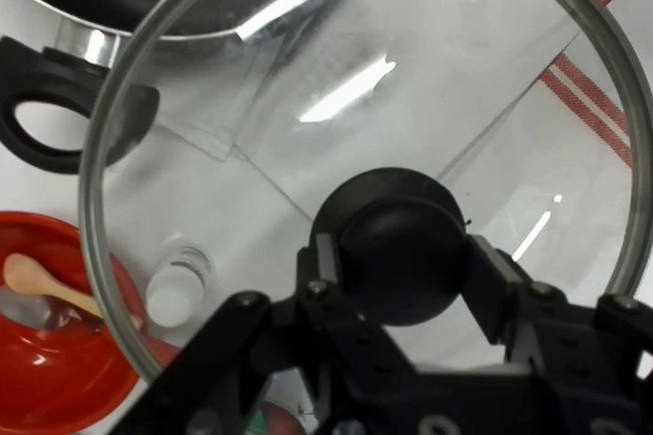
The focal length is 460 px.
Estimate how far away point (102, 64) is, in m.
0.238
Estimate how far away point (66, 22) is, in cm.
22.8
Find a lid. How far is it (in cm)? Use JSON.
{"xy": [425, 80], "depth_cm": 33.8}
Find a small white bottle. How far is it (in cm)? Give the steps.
Pixel: (182, 277)
Opposite edges: (154, 274), (203, 298)
Apparent size = √((203 − 154)² + (298 − 274)²) = 55 px
Physical size ≈ 3.7 cm
Depth = focal length × physical size / apparent size = 460 × 3.7 / 55 = 30.9 cm
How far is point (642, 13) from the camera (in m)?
0.334
